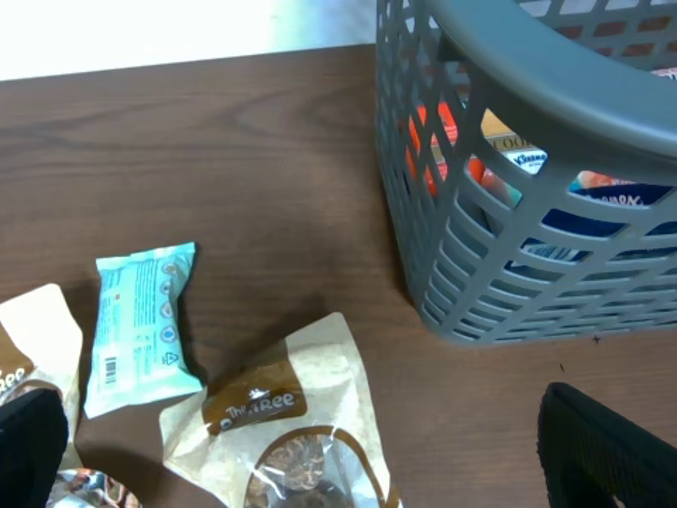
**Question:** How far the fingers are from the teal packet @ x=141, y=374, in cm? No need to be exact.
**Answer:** About 26 cm

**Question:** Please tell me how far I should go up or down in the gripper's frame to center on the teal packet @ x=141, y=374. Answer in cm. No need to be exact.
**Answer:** Down by 15 cm

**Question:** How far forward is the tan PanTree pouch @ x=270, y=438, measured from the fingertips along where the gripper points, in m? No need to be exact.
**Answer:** About 0.14 m

